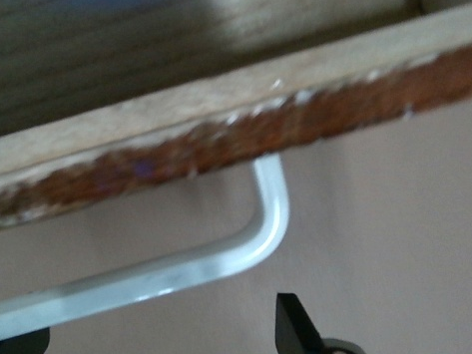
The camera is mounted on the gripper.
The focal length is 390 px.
Q: Across and up/down, how far is the light-brown grained wooden drawer tray seen at column 115, row 35 from where the TCP is pointing (m)?
A: Shift 0.03 metres to the left and 0.14 metres up.
Q: From where this photo was taken, how far away is the light-brown grained wooden drawer tray seen at column 115, row 35 (m)?
A: Depth: 0.23 metres.
